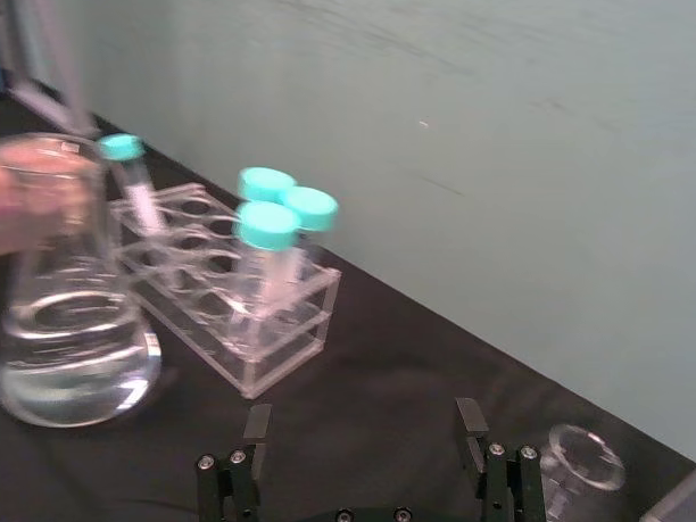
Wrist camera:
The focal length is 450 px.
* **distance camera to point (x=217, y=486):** 5 in.
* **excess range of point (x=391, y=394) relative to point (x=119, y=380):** 3 in.
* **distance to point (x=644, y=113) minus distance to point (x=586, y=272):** -5 in.
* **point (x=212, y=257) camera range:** 15 in.
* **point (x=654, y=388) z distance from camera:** 27 in.
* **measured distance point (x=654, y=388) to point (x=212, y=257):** 27 in.
